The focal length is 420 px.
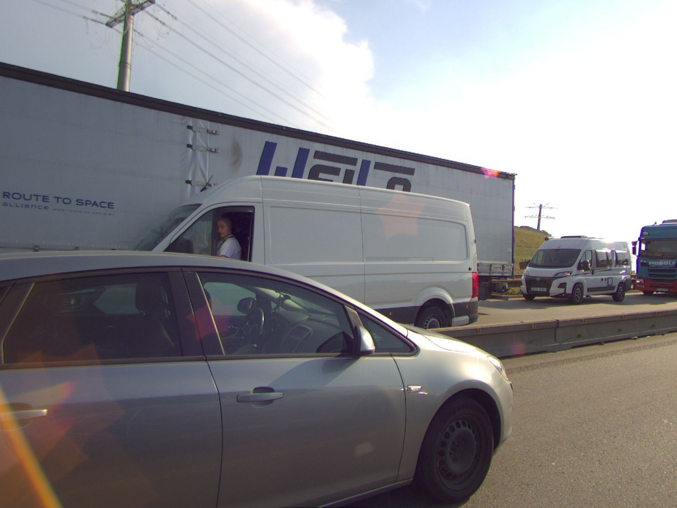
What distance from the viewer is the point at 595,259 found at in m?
16.8

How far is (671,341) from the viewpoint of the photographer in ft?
26.8

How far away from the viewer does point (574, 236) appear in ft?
54.6

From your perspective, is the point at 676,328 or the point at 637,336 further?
the point at 676,328

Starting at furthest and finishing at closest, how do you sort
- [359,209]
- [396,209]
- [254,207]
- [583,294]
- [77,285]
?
1. [583,294]
2. [396,209]
3. [359,209]
4. [254,207]
5. [77,285]

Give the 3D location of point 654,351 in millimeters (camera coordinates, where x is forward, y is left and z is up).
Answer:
(7157, -5313, -1579)

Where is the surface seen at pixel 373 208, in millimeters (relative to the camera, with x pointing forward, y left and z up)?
(6440, -541, 673)

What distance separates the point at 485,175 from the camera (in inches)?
464

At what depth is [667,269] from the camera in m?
20.9

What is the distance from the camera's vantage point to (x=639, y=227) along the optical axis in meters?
22.1

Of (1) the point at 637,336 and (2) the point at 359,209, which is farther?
(1) the point at 637,336

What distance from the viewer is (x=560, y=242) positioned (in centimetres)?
1679

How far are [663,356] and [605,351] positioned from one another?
864mm

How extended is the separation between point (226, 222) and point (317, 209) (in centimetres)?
135

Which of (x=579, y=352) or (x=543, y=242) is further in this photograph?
(x=543, y=242)

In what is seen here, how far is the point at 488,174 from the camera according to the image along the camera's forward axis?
11.9 m

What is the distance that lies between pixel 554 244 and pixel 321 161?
12139 mm

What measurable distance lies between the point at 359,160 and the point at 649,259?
19.6 metres

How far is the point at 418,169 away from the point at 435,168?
0.62 m

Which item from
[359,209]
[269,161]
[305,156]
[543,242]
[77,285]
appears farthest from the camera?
[543,242]

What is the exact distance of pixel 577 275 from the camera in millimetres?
15838

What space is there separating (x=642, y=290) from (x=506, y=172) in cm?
1539

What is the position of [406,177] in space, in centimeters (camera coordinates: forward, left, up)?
(1003, -162, 177)
